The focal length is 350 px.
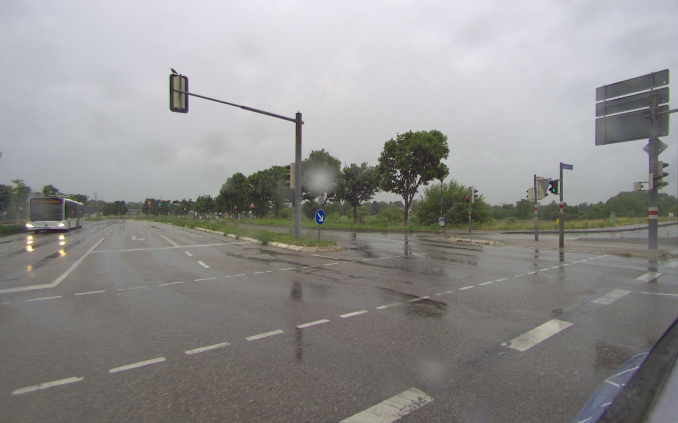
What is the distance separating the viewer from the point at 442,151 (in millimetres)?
32813

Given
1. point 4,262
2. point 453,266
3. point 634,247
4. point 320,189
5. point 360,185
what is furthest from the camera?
point 320,189

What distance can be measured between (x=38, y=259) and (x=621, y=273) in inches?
667

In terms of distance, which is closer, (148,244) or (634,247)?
(634,247)

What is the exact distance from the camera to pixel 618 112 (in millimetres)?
15353

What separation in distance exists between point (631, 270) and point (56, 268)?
14842 millimetres

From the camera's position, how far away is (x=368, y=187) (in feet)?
133

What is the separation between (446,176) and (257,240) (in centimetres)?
2309

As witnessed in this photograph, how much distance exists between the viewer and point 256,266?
371 inches

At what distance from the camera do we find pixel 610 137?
1555cm

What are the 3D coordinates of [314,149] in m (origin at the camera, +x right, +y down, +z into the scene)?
(-2.80, -7.66, 48.61)

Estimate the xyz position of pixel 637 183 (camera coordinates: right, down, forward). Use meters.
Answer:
(12.43, -0.94, 14.36)

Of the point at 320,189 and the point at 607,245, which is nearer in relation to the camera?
the point at 607,245

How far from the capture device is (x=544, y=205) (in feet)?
59.3

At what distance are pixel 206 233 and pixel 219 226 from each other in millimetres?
1822

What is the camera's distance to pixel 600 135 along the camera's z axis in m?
16.0

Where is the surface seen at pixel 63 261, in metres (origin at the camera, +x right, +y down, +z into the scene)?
(-8.57, 1.65, 11.10)

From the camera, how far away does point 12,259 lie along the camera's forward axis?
470 inches

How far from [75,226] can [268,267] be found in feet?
122

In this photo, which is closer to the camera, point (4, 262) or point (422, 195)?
point (4, 262)

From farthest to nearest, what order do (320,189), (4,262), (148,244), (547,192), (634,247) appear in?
(320,189)
(547,192)
(148,244)
(634,247)
(4,262)

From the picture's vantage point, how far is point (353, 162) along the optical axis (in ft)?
137

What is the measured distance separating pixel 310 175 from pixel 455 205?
722 inches
